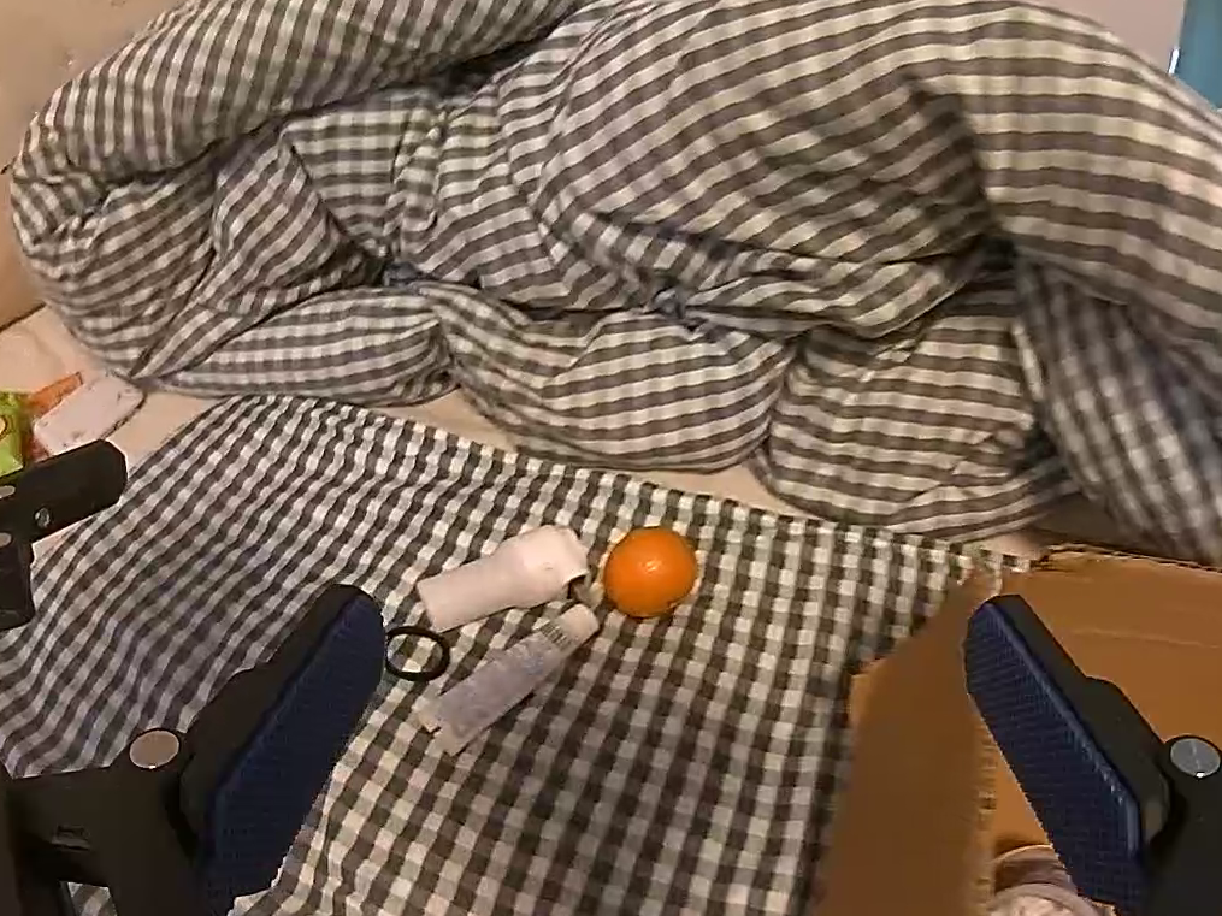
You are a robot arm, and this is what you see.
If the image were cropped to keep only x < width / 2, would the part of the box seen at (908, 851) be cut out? yes
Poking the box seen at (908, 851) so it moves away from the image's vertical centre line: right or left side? left
